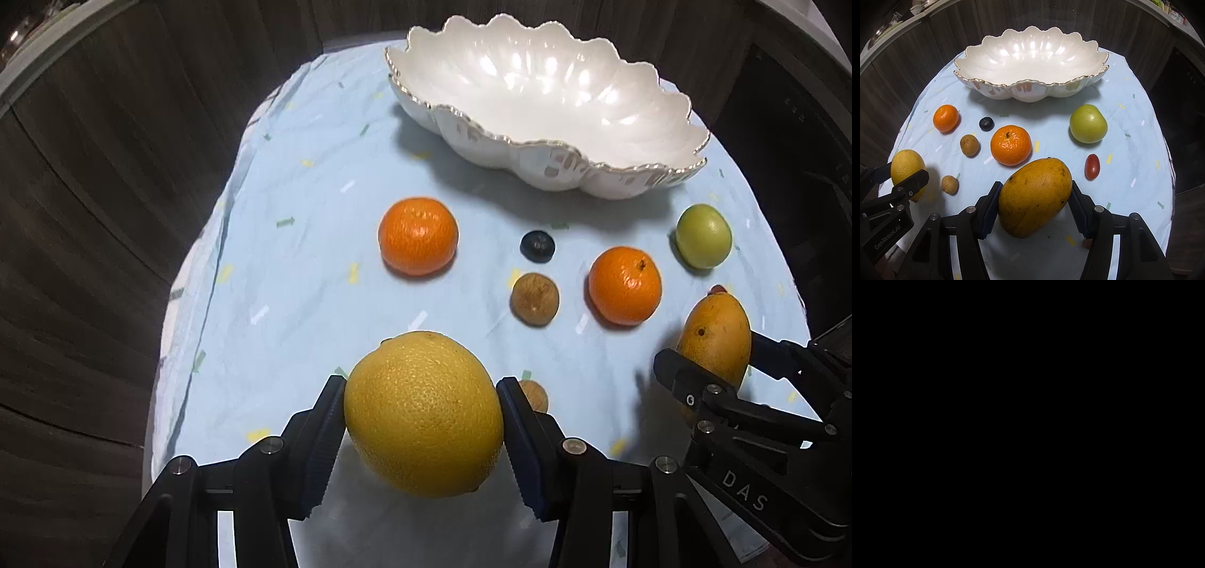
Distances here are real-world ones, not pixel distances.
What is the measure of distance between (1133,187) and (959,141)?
25.0 cm

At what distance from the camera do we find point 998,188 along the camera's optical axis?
0.344ft

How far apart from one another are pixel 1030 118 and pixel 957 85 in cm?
19.9

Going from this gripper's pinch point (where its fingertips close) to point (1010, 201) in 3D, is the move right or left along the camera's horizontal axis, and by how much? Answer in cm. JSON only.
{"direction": "left", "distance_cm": 1.8}

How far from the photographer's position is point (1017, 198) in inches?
3.50

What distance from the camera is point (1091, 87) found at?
21.5cm

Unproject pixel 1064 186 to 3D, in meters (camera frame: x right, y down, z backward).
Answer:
(0.022, 0.028, -0.093)

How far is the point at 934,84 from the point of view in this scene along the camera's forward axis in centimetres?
24.5

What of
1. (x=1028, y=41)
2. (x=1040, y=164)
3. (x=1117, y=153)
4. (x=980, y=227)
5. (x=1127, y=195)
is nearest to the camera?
(x=980, y=227)

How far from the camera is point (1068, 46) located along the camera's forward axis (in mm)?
238

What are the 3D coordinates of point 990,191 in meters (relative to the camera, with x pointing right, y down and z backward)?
(-0.034, 0.034, -0.097)

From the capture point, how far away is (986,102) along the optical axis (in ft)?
0.679

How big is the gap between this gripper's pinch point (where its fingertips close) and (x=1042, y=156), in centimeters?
4.3

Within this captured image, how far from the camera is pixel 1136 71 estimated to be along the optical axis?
473 millimetres

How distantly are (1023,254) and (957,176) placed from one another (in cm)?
12.5

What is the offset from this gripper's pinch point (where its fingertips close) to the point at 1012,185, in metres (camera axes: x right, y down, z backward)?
(-0.017, -0.009, 0.034)

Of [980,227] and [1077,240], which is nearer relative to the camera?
[980,227]

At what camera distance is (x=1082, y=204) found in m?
0.079

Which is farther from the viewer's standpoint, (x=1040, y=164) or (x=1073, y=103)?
(x=1073, y=103)

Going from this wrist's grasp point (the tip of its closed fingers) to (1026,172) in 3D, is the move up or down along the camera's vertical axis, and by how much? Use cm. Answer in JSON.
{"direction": "up", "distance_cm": 1.9}

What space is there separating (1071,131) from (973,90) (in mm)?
198

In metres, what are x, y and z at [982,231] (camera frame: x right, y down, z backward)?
(-0.029, 0.047, -0.060)

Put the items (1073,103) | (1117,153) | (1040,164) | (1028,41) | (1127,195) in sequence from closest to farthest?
(1040,164) → (1127,195) → (1117,153) → (1073,103) → (1028,41)

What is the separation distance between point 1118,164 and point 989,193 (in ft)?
0.510

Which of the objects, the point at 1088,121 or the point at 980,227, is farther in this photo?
the point at 1088,121

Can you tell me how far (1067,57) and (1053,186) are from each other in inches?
11.37

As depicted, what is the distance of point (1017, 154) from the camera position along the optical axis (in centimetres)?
13.6
